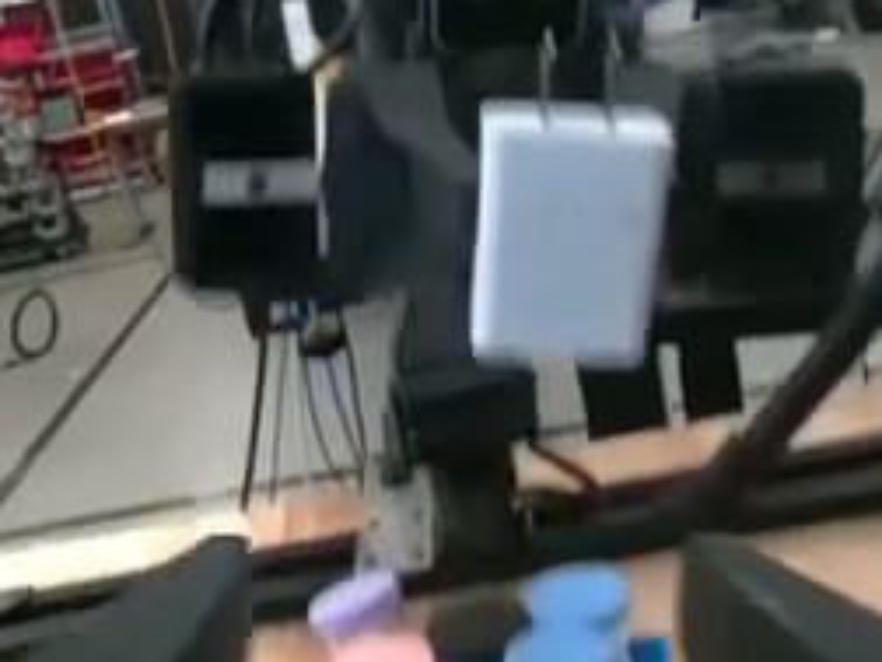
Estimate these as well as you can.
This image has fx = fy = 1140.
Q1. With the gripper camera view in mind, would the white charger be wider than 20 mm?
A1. yep

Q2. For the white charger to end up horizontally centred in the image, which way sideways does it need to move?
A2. left

